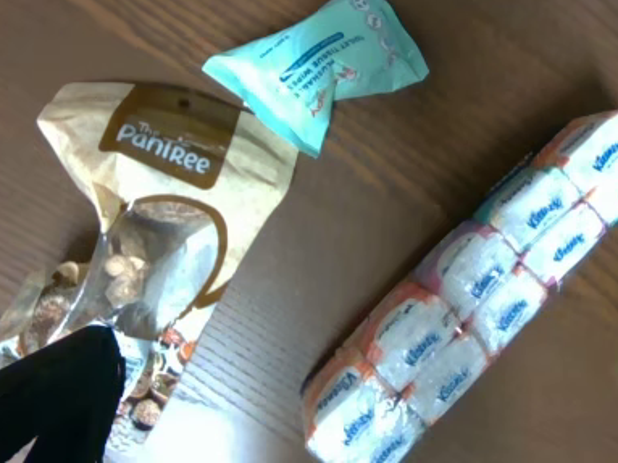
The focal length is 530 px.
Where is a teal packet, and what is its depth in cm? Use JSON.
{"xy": [342, 57], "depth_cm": 32.4}
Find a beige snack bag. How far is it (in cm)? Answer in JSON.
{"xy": [178, 163], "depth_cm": 31.0}
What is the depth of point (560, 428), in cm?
38.4
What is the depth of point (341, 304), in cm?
36.3
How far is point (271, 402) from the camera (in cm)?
35.4
